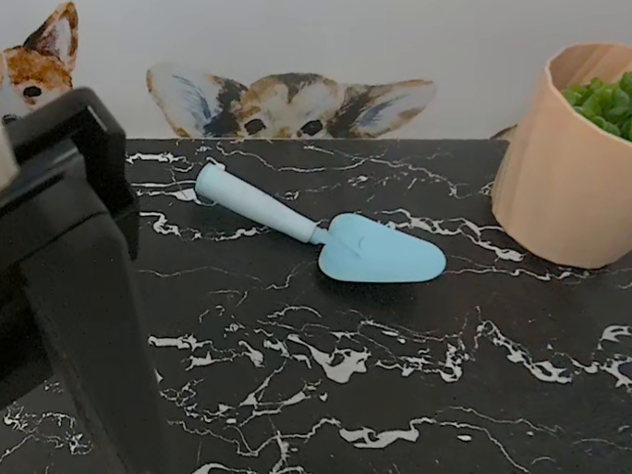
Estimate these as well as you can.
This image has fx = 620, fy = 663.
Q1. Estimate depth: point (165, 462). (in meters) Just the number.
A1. 0.106

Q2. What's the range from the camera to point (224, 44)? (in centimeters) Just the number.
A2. 57.7

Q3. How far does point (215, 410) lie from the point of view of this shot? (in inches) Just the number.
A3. 16.0

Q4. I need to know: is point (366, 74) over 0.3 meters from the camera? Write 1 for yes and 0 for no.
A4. 1

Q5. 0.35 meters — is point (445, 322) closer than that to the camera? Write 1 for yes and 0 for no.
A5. 0

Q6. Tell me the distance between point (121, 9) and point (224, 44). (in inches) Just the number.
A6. 4.0

